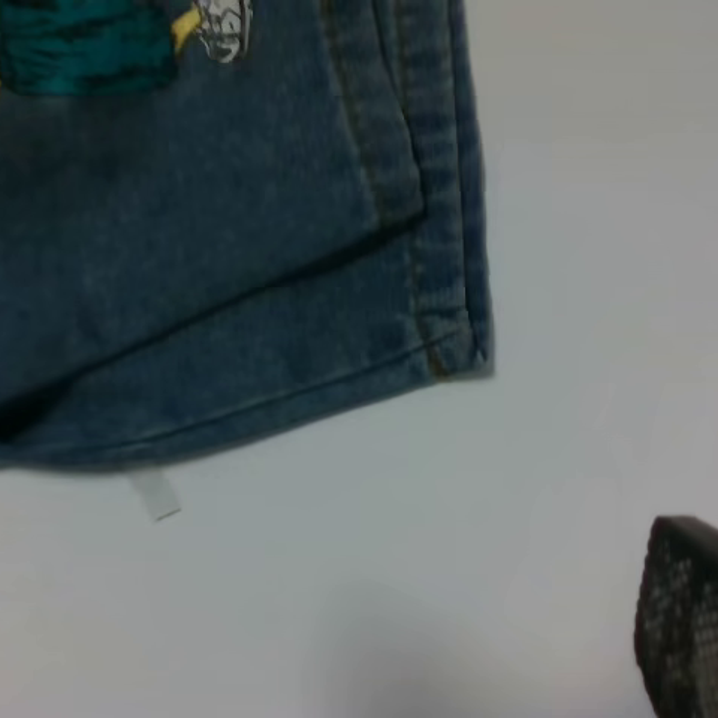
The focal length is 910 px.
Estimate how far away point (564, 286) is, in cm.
30.4
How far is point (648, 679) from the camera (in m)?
0.11
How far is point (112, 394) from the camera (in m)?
0.28
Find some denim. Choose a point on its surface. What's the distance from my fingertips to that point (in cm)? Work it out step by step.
Where the fingertips would meet: pixel (287, 589), depth: about 12.0 cm
Denim: pixel (226, 258), depth: about 28.4 cm
Forward = object depth - fingertip depth = 28.4 - 12.0 = 16.4 cm
Right of the fingertips: about -1.6 cm
Down from the fingertips: about -6.2 cm
Distance = sqrt(forward^2 + right^2 + down^2) = sqrt(16.4^2 + (-1.6)^2 + (-6.2)^2) = 17.6 cm
